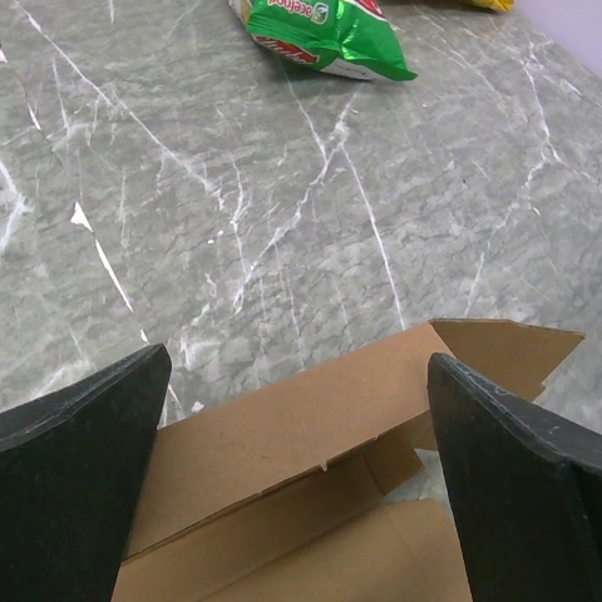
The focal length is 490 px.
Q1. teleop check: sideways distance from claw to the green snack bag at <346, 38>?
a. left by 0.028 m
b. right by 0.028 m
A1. b.

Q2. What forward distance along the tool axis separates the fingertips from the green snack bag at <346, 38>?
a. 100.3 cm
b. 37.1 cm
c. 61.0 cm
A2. b.

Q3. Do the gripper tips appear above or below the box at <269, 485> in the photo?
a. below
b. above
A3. b.

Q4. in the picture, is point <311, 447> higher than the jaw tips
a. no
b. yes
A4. a.

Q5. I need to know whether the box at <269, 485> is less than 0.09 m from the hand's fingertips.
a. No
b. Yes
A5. b.

